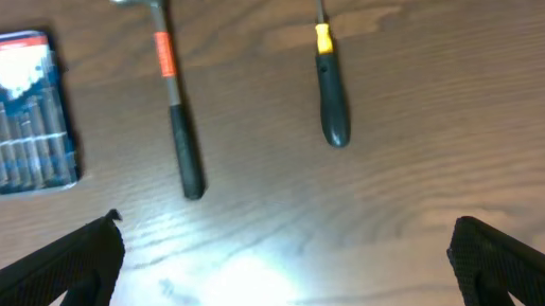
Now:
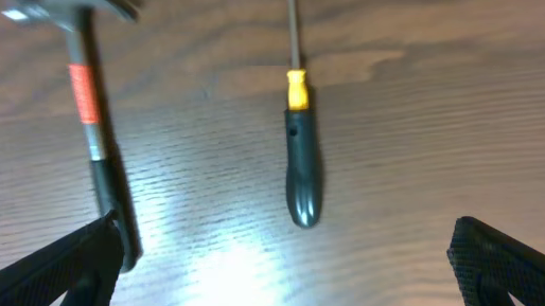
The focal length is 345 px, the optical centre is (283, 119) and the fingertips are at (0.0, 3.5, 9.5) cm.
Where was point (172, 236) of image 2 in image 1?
[232, 170]
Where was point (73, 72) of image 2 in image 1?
[158, 38]
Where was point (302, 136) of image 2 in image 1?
[331, 72]
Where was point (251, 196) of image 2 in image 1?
[293, 129]
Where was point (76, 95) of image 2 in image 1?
[160, 56]
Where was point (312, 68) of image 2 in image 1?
[333, 24]
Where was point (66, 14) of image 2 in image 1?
out of view
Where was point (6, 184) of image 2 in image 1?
[103, 135]
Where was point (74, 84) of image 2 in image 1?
[158, 47]
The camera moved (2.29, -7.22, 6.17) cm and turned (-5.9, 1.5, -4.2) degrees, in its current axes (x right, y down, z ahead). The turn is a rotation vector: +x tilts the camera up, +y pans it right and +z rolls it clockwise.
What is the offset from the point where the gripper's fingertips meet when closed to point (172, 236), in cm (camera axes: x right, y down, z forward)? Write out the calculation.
In image 1: (232, 170)
Lens distortion: small
With the camera's turn undone = (232, 170) rotated by (5.9, -1.5, 4.2) degrees = (221, 130)
Disparity in y = 130 - 236 = -106 px
Pixels from centre = 130 - 119 = 11 px
Depth = (focal length × move down - pixels from centre × move ahead) / disparity = (345 × (-7.22) - 11 × 6.17) / (-106) = (-2490.9 - 67.87) / (-106) = -2558.77 / (-106) = 24.1 cm
Right of the camera = (x - centre x) × depth / focal length = (172 - 283) × 24.1 / 345 = -7.8 cm
Down from the camera = (y - centre y) × depth / focal length = (236 - 119) × 24.1 / 345 = 8.2 cm
From the fingertips = (right, down, depth) - fingertips = (-7.8, 8.2, 24.1) - (0.0, 3.5, 9.5) = (-7.8, 4.7, 14.6) cm
Between the fingers? no
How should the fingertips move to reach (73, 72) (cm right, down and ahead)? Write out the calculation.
In image 1: (158, 38)
Lens distortion: small
With the camera's turn undone = (158, 38) rotated by (5.9, -1.5, 4.2) degrees = (151, -11)
Disparity in y = -11 - 72 = -83 px
Pixels from centre = -11 - 119 = -130 px
Depth = (focal length × move down - pixels from centre × move ahead) / disparity = (345 × (-7.22) - (-130) × 6.17) / (-83) = (-2490.9 - (-802.1)) / (-83) = -1688.8 / (-83) = 20.3 cm
Right of the camera = (x - centre x) × depth / focal length = (73 - 283) × 20.3 / 345 = -12.4 cm
Down from the camera = (y - centre y) × depth / focal length = (72 - 119) × 20.3 / 345 = -2.8 cm
From the fingertips = (right, down, depth) - fingertips = (-12.4, -2.8, 20.3) - (0.0, 3.5, 9.5) = (-12.4, -6.3, 10.8) cm
Between the fingers? no
